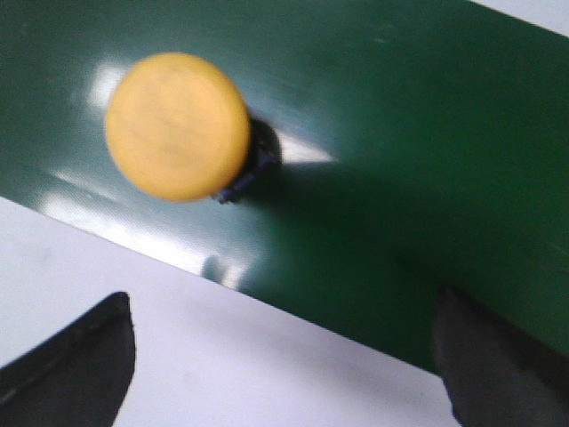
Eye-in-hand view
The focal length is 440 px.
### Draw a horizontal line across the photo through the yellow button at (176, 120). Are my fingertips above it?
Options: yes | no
no

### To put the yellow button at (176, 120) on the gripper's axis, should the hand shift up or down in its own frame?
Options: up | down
up

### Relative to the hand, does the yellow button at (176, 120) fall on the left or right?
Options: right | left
left

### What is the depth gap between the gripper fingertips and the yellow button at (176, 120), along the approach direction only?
0.013 m.

